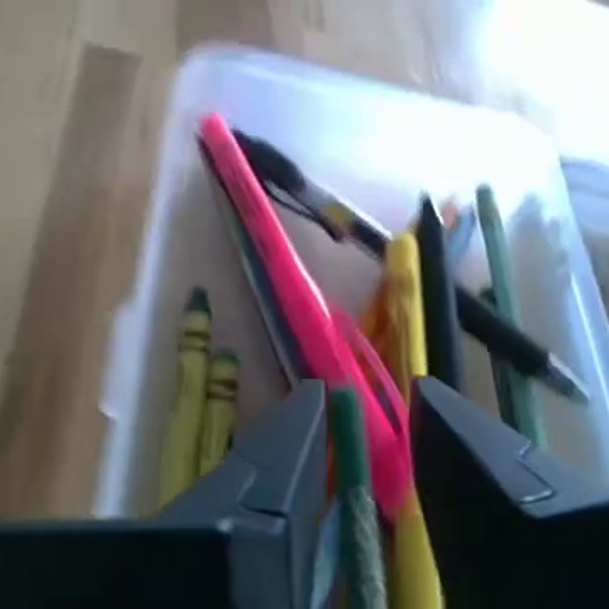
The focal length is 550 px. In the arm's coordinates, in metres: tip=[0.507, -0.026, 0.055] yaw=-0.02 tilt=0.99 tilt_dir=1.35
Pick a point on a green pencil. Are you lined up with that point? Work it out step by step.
Green pencil: pixel (349, 482)
Spot straight below the gripper: (326, 438)
Error right in the image ≈ 0.006 m
Error up in the image ≈ -0.009 m
Image right, in the arm's axes = (cos(yaw), sin(yaw)) = (cos(-0.02), sin(-0.02)) = (1.000, -0.020)
Image up, in the arm's axes = (-sin(yaw), cos(yaw)) = (0.020, 1.000)
Move = error right × image right + error up × image up = 0.006 × (1.000, -0.020) + (-0.009) × (0.020, 1.000) = (0.006, -0.009) m
Target = tip + move = (0.507, -0.026) + (0.006, -0.009) = (0.513, -0.035) m
Length of the move = √(0.006² + (-0.009)²) = 0.011 m
Lined up (within 0.02 m)? 0.011 < 0.02, so yes
